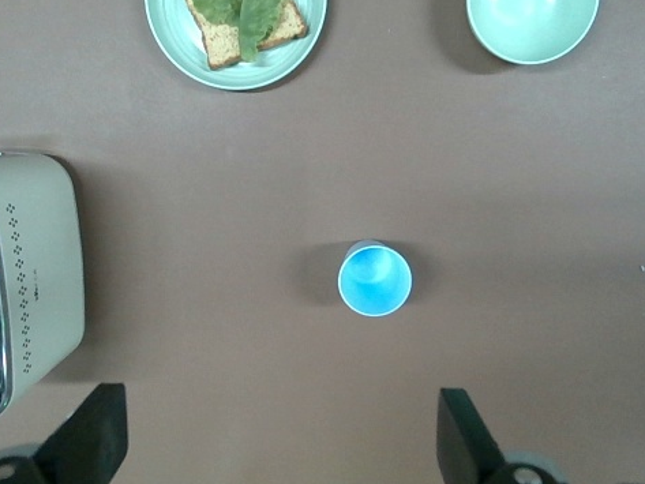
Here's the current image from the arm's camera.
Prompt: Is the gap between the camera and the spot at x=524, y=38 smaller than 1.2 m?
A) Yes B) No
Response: A) Yes

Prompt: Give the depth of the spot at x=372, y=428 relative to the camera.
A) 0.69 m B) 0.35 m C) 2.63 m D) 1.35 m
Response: A) 0.69 m

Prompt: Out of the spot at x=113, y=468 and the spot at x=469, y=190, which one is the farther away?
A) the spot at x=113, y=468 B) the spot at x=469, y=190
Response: B) the spot at x=469, y=190

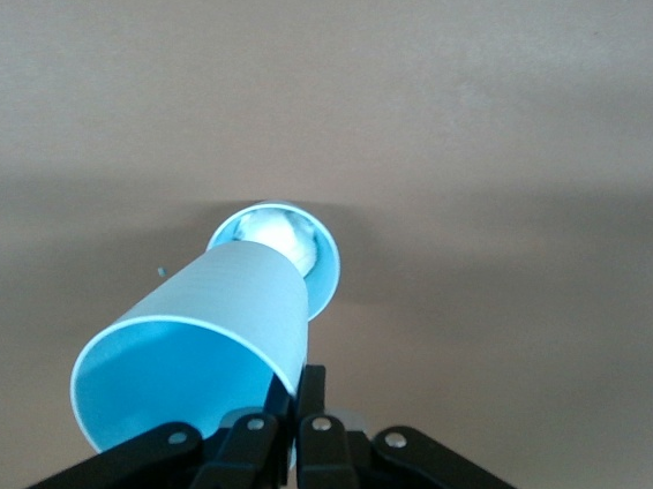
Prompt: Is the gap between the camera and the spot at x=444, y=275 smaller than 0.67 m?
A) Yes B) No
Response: A) Yes

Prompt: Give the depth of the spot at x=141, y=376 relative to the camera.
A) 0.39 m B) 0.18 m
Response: B) 0.18 m

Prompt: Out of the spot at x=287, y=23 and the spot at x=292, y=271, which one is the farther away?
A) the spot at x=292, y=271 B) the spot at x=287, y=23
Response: B) the spot at x=287, y=23

